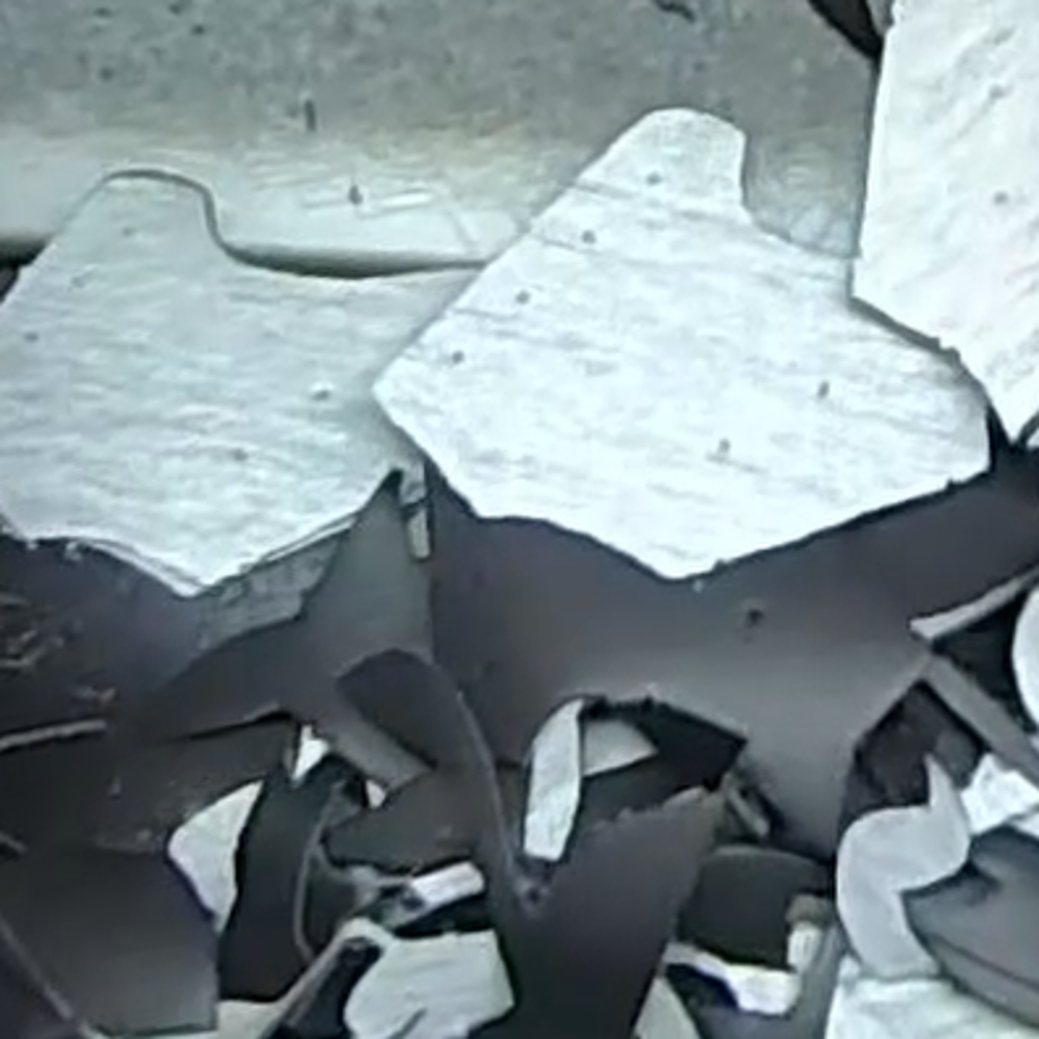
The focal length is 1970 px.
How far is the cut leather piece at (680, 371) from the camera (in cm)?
44.3
